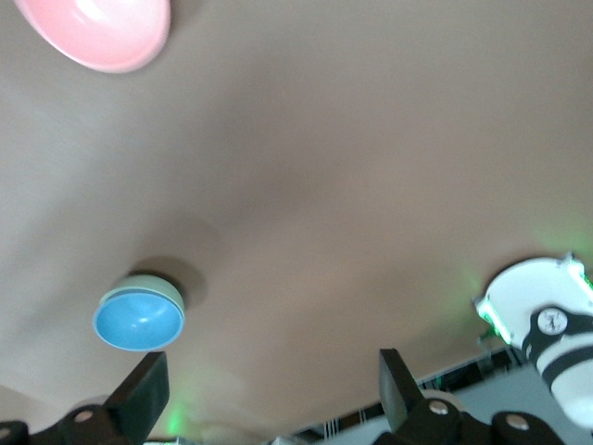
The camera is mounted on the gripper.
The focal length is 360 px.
* **far object the spot at (229, 294) vs the spot at (309, 76):** spot at (229, 294)
* **more distant: the spot at (257, 175) or the spot at (336, 414):** spot at (336, 414)
* **viewer distance to the spot at (227, 151) (centimeters):** 48.1
* **the spot at (163, 314) depth (centimeters):** 62.5
